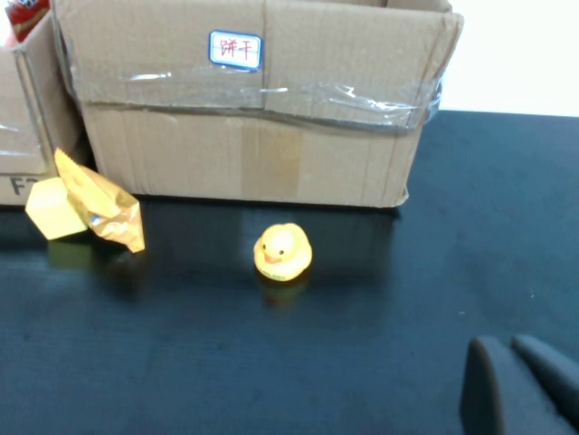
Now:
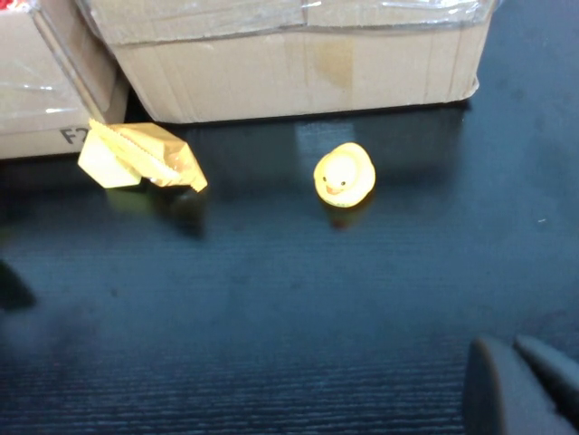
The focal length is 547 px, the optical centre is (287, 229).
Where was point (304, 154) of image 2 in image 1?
[246, 233]
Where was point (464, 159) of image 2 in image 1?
[394, 255]
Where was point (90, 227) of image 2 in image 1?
[16, 272]
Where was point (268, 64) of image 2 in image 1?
[224, 145]
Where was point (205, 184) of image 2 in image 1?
[143, 248]
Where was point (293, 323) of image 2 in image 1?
[214, 384]
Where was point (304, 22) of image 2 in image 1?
[262, 106]
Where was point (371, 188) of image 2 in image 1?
[307, 266]
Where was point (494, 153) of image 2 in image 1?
[420, 254]
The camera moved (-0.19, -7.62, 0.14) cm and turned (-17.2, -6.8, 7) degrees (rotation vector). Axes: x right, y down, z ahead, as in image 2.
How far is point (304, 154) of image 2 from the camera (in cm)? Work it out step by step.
Same point in image 1: (246, 233)
Lens distortion: small
Without the rotation = (246, 233) rotated by (17.2, 6.8, -7) degrees = (301, 66)
Parallax in y = 66 - 154 = -88 px
Pixels from centre = 66 - 229 = -163 px
Depth = (focal length × move down - pixels from centre × move ahead) / parallax = (547 × (-7.62) - (-163) × 0.14) / (-88) = (-4168.14 - (-22.82)) / (-88) = -4145.32 / (-88) = 47.1 cm
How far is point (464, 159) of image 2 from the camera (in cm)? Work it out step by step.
Same point in image 1: (394, 255)
Lens distortion: small
Without the rotation = (394, 255) rotated by (17.2, 6.8, -7) degrees = (461, 67)
Parallax in y = 67 - 159 = -92 px
Pixels from centre = 67 - 229 = -162 px
Depth = (focal length × move down - pixels from centre × move ahead) / parallax = (547 × (-7.62) - (-162) × 0.14) / (-92) = (-4168.14 - (-22.68)) / (-92) = -4145.46 / (-92) = 45.1 cm
